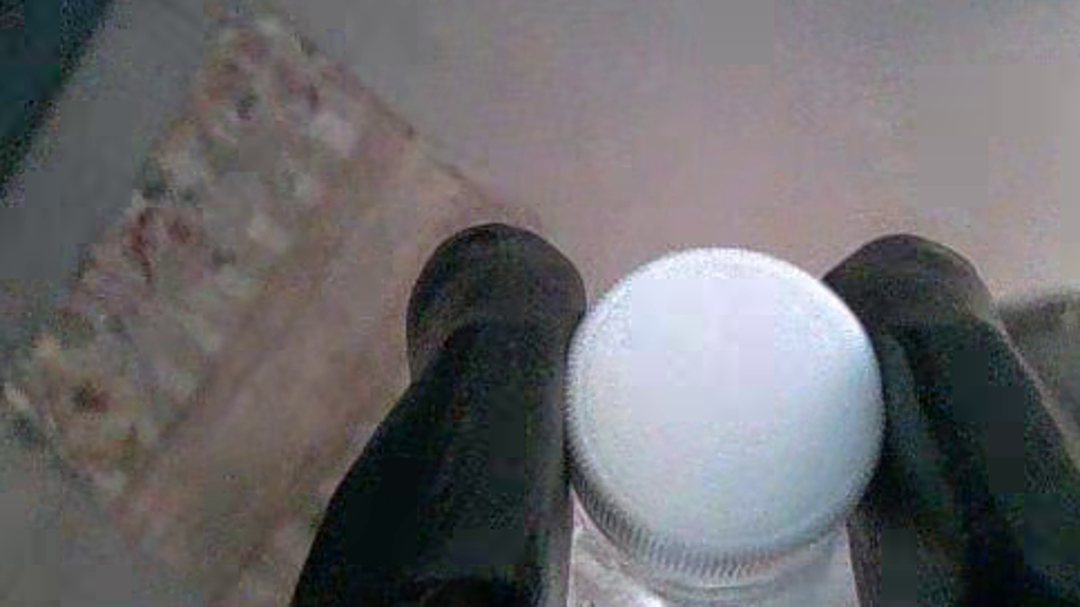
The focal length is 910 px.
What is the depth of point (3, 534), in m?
0.780
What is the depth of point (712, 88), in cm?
63.3
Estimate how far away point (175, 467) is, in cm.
73.1
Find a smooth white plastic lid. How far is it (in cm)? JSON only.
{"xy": [724, 376], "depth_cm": 7.8}
